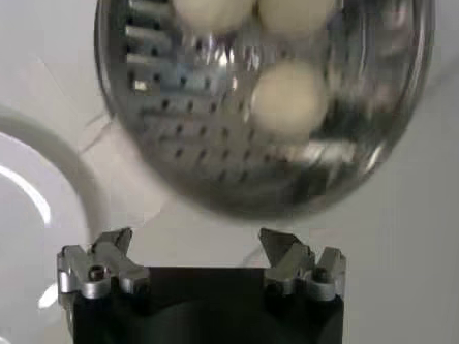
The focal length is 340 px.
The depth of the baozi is 313 mm.
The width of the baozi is 71 mm.
